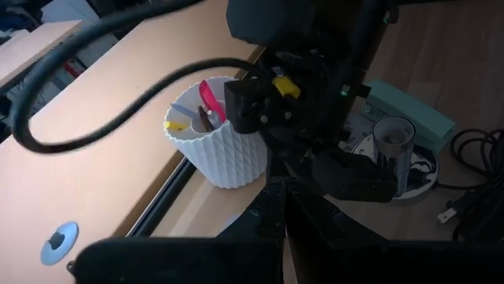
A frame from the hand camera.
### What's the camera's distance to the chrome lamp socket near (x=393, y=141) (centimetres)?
26.1 cm.

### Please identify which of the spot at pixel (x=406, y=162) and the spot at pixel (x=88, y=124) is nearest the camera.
The spot at pixel (x=406, y=162).

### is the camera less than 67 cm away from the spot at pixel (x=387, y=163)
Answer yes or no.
Yes.

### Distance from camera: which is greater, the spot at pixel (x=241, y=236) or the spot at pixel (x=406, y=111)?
The spot at pixel (x=406, y=111).

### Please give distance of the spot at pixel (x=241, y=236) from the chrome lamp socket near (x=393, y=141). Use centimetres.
25.1 cm.

